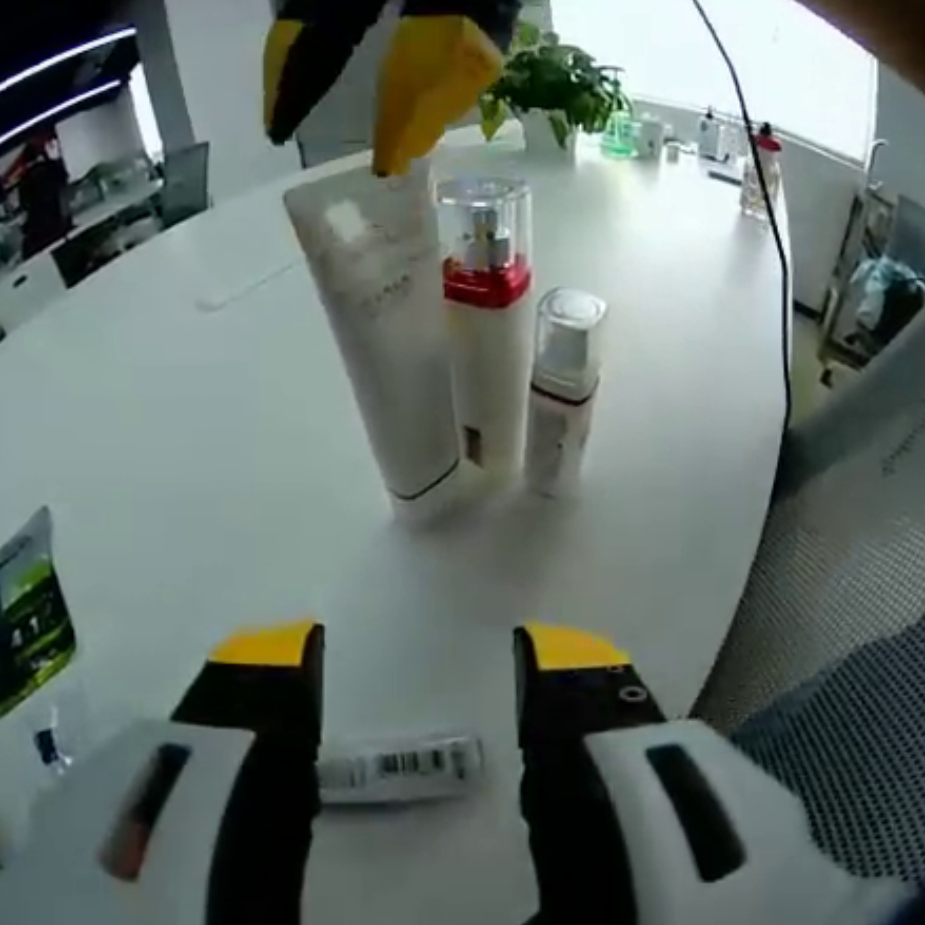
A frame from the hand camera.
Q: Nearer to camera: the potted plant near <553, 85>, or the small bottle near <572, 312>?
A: small bottle
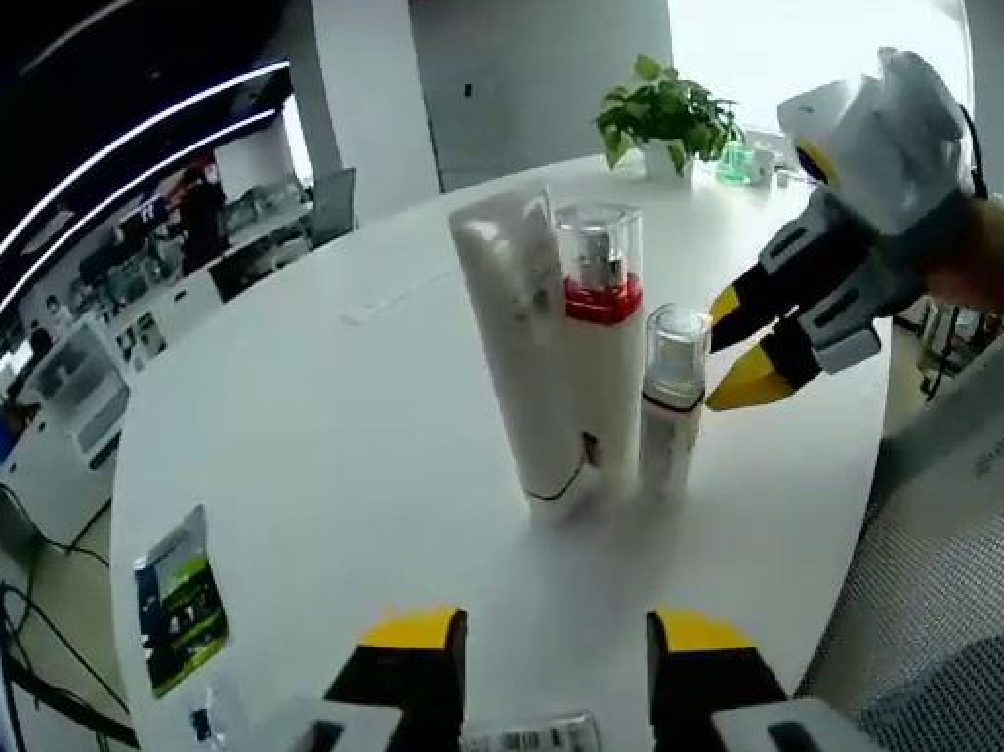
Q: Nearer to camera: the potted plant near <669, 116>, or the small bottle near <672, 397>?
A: small bottle
